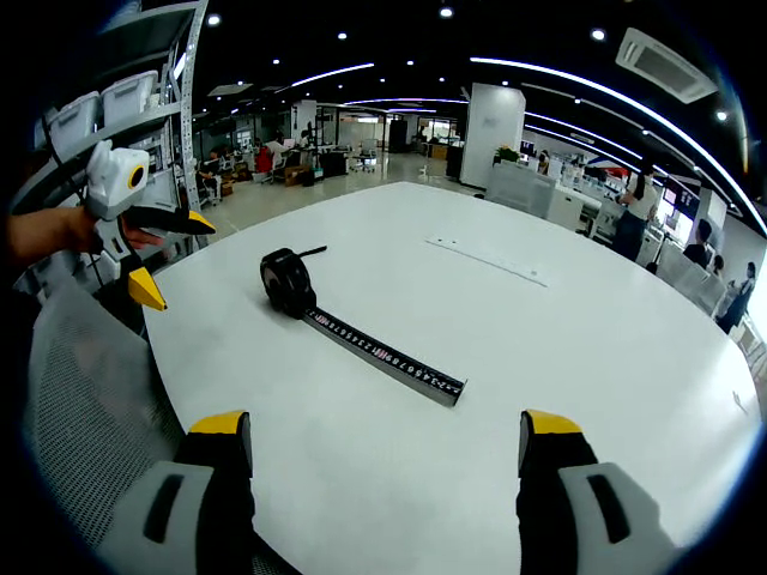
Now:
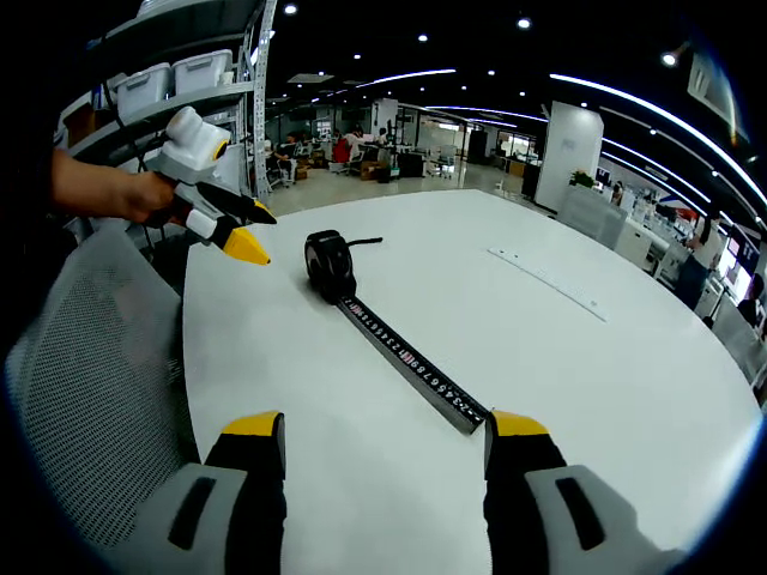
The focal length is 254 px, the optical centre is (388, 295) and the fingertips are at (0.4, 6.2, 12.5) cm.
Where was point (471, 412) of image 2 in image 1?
[449, 387]
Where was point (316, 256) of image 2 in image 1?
[276, 277]
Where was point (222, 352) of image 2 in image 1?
[196, 380]
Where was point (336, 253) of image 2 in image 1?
[294, 270]
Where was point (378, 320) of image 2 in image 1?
[345, 325]
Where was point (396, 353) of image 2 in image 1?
[369, 352]
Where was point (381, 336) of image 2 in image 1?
[352, 339]
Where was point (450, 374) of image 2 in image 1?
[422, 359]
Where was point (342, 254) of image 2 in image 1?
[299, 271]
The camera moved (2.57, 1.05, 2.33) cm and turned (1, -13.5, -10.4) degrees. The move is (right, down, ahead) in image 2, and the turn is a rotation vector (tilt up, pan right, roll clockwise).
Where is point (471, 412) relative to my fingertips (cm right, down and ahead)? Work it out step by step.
Same point in image 1: (449, 387)
Lens distortion: too large to triangulate
Depth by eye ≈ 20.1 cm
Right of the camera ≈ 7.5 cm
Down from the camera ≈ 10.5 cm
From the fingertips = (right, down, depth) - fingertips = (7.5, 10.5, 20.1) - (0.4, 6.2, 12.5) = (7.1, 4.3, 7.6) cm
Would closing now pinch that exact spot? no
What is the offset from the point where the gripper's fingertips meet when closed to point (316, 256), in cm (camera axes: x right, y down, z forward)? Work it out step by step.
Same point in image 1: (276, 277)
Lens distortion: too large to triangulate
Depth by eye ≈ 31.7 cm
Right of the camera ≈ -9.2 cm
Down from the camera ≈ -5.0 cm
From the fingertips = (right, down, depth) - fingertips = (-9.2, -5.0, 31.7) - (0.4, 6.2, 12.5) = (-9.6, -11.2, 19.2) cm
Would closing now pinch that exact spot? no
